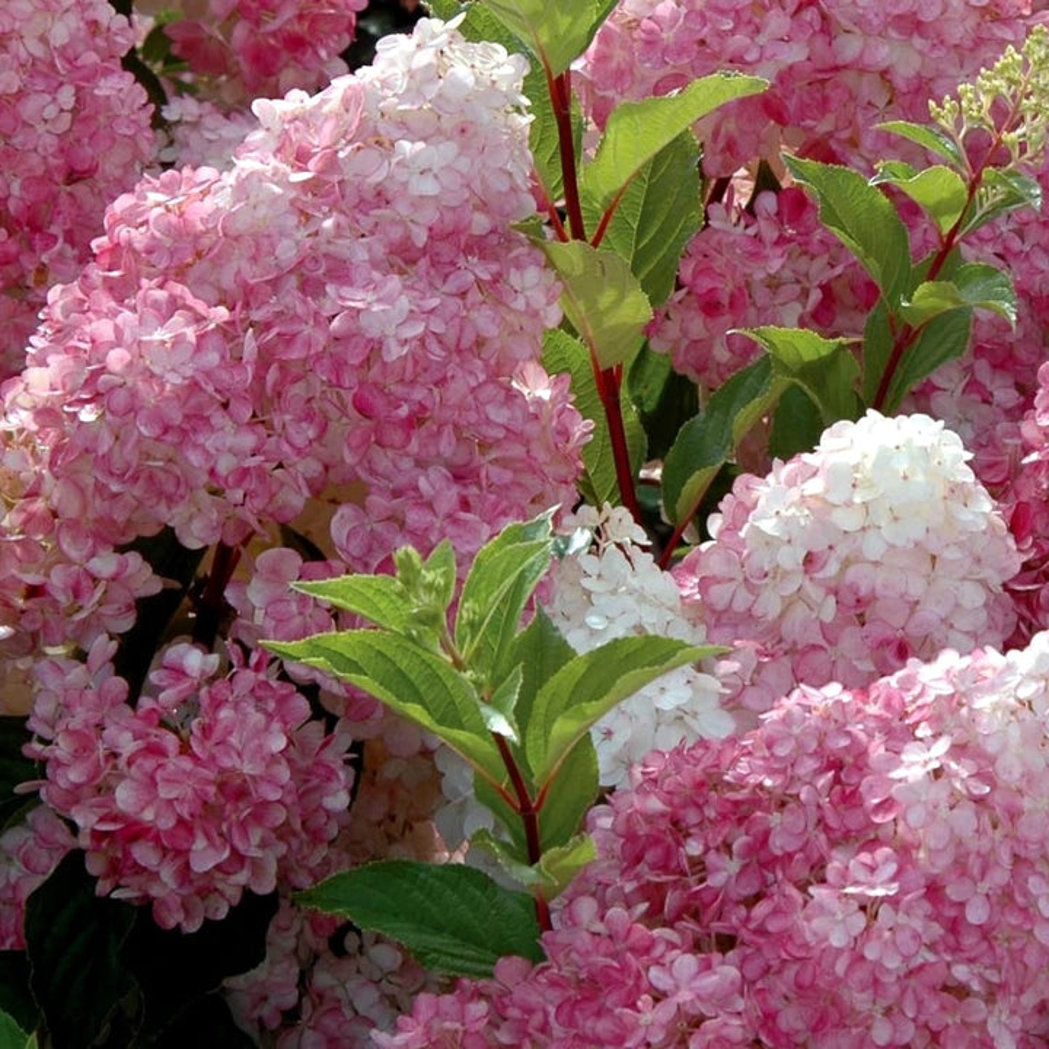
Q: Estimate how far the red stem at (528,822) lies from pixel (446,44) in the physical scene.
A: roughly 0.35 meters
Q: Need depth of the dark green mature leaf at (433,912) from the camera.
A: roughly 1.40 meters
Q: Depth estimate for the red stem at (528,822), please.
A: roughly 1.38 meters
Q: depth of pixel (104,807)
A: roughly 1.44 meters
